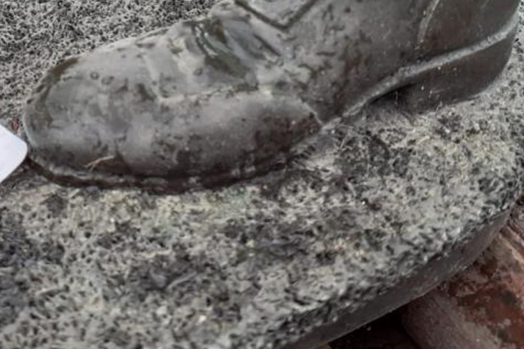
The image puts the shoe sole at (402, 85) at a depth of 39.8 cm.
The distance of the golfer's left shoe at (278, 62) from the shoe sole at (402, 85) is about 3.4 cm.
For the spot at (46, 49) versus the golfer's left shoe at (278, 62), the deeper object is the spot at (46, 49).
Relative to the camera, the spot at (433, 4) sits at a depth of 38.7 cm.
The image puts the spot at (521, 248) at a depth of 39.7 cm.
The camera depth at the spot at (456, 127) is 40.3 cm.
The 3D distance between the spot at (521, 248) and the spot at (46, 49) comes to 13.9 cm.
